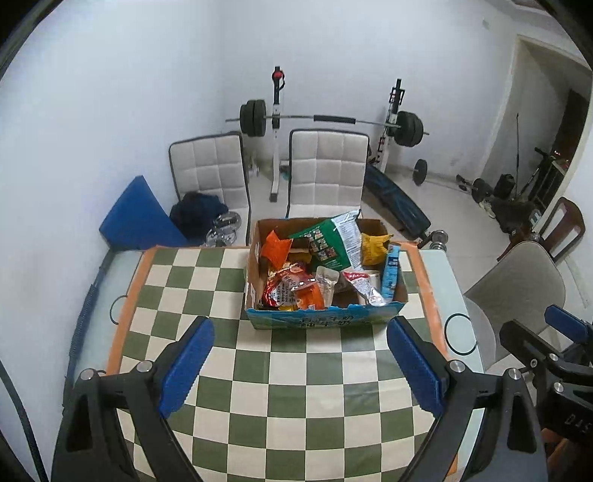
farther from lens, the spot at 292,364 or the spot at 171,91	the spot at 171,91
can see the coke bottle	no
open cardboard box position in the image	320,320
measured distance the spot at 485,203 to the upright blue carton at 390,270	251.6 cm
